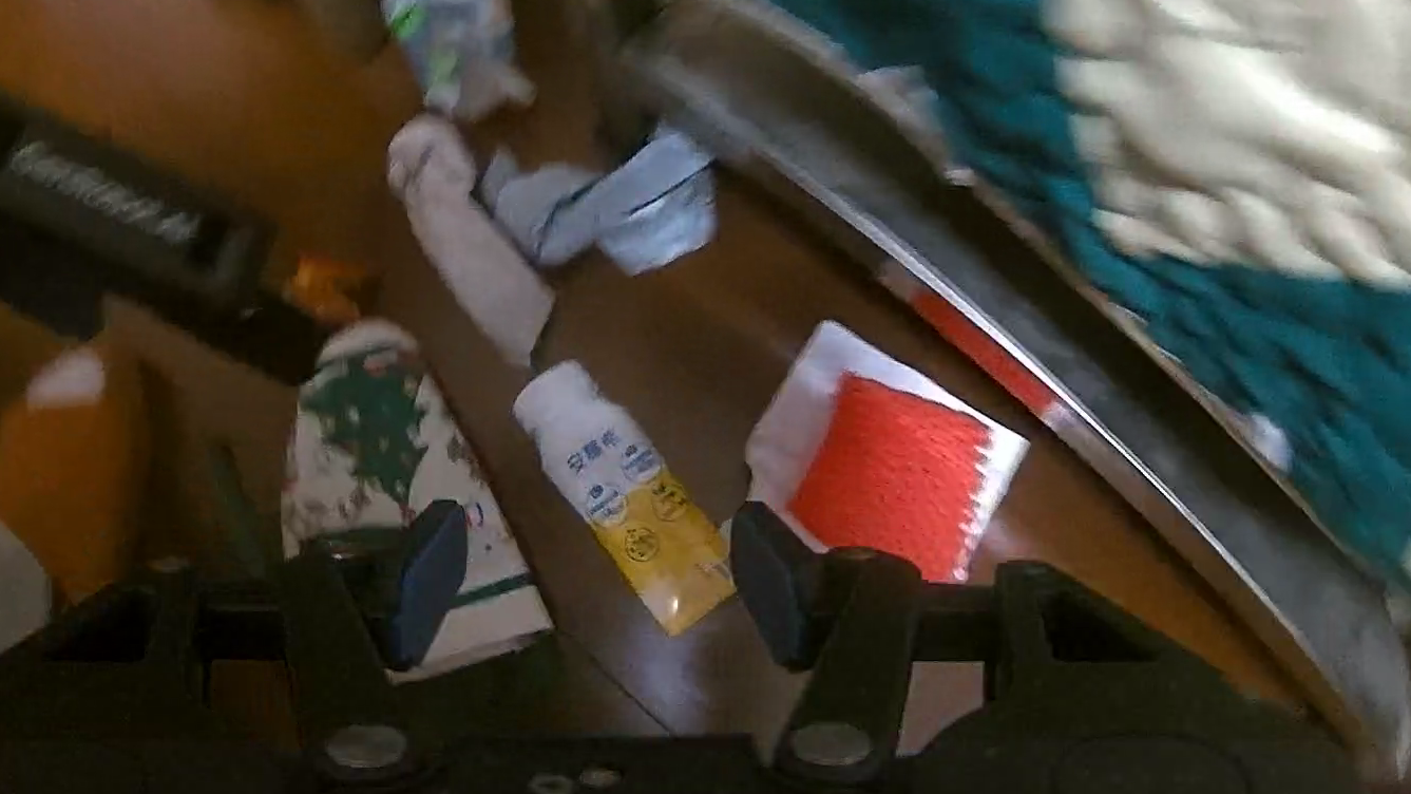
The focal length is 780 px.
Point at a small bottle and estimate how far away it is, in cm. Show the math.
Location: (604, 462)
Edge pixels: (537, 378), (712, 607)
Apparent size = √((712 − 537)² + (607 − 378)²) = 288 px
Physical size ≈ 13.3 cm
Depth = focal length × physical size / apparent size = 780 × 13.3 / 288 = 36.0 cm
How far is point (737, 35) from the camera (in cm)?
32.8
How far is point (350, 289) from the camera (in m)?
0.42
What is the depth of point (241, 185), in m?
0.47
